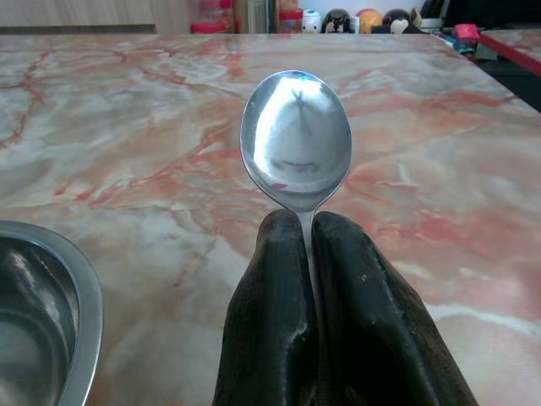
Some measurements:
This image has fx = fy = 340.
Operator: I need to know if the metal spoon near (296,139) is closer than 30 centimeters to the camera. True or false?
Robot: True.
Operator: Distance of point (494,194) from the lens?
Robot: Roughly 23.0 centimeters from the viewpoint.
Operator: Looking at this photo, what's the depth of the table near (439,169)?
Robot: Looks like 25.4 centimeters.
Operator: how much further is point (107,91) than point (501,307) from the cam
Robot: 24.9 centimeters farther.
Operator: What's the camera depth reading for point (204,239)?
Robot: It's about 19.9 centimeters away.
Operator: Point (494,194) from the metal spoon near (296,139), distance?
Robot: Around 18.3 centimeters.
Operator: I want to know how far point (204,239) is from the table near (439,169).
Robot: That's roughly 18.1 centimeters.
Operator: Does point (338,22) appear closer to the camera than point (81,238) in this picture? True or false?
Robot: False.
